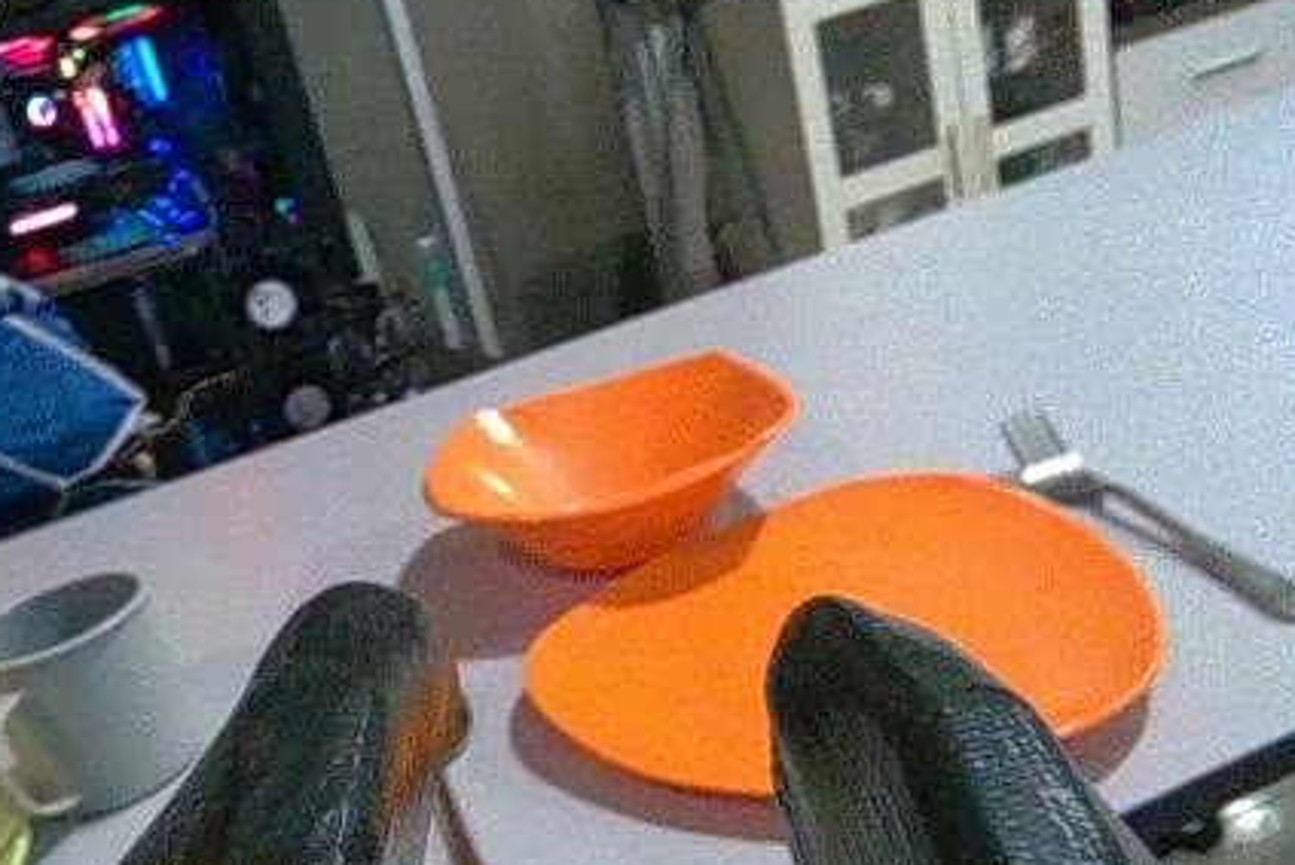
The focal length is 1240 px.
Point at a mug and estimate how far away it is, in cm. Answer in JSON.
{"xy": [80, 732], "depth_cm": 47.6}
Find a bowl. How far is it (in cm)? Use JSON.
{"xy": [603, 472], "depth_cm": 64.0}
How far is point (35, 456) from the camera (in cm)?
98.9
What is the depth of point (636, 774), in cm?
41.4
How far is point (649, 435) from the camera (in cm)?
64.0
